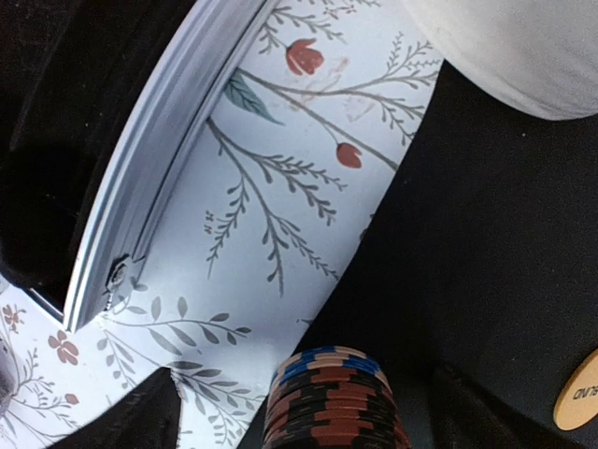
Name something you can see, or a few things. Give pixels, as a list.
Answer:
- orange disc (581,393)

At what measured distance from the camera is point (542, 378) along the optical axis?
0.09m

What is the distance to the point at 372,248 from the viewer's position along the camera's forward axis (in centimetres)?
8.7

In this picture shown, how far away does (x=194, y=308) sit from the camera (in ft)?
0.31

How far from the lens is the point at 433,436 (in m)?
0.09

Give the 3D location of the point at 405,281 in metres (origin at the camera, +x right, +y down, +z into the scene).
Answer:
(0.030, 0.017, 0.088)

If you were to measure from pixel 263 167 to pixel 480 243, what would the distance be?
6.8 cm

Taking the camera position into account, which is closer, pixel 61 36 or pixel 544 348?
pixel 61 36

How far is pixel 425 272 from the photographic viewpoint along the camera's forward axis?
87 mm

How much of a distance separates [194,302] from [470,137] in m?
0.10

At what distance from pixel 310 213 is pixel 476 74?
6.2 centimetres

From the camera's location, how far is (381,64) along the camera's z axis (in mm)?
81

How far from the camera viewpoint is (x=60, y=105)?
7.1cm

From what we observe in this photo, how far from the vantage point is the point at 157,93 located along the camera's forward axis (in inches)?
2.11

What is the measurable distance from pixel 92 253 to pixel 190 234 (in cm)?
3.4

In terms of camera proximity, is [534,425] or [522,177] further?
[522,177]

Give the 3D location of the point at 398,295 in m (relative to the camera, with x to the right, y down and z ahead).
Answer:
(0.029, 0.021, 0.088)

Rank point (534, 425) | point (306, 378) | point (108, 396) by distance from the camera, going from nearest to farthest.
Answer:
point (534, 425), point (306, 378), point (108, 396)
